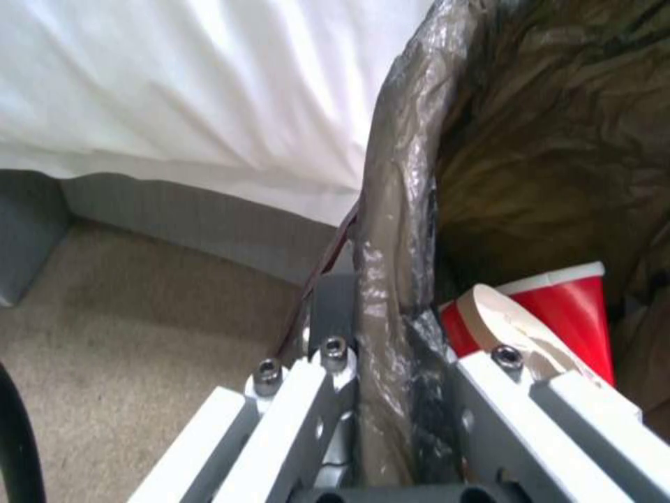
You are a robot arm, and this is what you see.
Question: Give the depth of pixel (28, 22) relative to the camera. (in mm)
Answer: 296 millimeters.

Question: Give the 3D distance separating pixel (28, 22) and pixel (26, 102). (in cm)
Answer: Around 6.2 centimeters, point to point.

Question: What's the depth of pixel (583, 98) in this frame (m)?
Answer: Approximately 0.174 meters.

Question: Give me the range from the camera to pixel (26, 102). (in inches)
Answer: Estimated at 13.0 inches.

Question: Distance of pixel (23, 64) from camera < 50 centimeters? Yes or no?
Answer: yes

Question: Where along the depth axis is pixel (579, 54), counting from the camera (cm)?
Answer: Maybe 16.2 centimeters.

